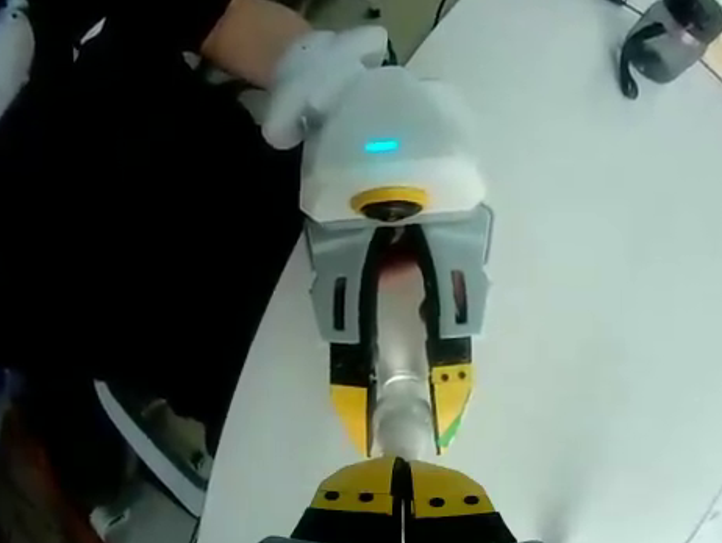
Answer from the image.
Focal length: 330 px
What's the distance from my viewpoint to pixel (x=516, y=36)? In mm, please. I'd say 239 millimetres.
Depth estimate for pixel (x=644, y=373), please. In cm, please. Roughly 19.6 centimetres from the viewpoint.
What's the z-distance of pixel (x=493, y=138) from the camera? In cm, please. It's roughly 23.3 centimetres from the lens.
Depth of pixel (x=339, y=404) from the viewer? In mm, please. Looks like 166 millimetres.
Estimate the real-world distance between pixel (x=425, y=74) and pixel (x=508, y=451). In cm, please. Straight line: 31.8 centimetres.
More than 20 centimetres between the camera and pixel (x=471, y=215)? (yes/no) No.
